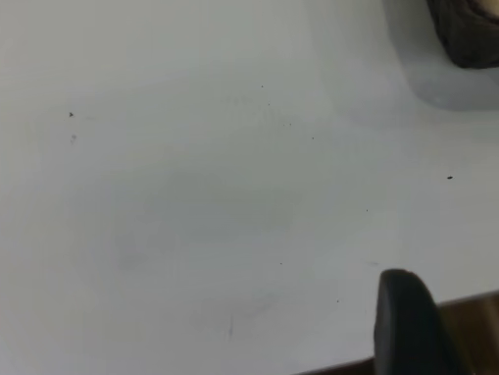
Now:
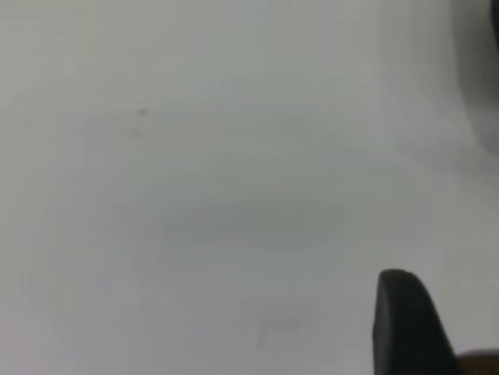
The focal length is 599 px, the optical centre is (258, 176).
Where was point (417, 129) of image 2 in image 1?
[354, 89]
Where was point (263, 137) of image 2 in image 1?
[201, 118]
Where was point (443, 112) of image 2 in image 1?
[378, 69]
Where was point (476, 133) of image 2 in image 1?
[413, 87]
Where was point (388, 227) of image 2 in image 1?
[338, 193]
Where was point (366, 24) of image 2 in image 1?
out of view
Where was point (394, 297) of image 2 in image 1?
on the gripper
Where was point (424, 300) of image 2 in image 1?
on the gripper
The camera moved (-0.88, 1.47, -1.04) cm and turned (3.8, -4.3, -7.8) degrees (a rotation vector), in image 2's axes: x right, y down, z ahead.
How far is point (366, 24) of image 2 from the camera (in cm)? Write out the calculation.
In image 1: out of view, so can't triangulate
Estimated depth ~ 54.3 cm
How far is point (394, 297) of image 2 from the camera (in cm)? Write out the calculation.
In image 1: it moves with the camera, so can't triangulate
Estimated depth ~ 11.0 cm
